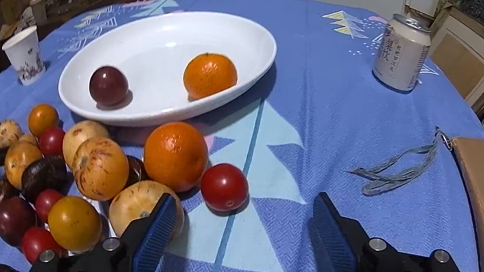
Which of the cherry tomato at (223,182) or the tan round fruit at (99,168) could be slid right, as the camera sees it, without getting any closer to the other? Answer: the cherry tomato
Would the tan round fruit at (99,168) sit on the left once the photo is rotated through 180 degrees? Answer: no
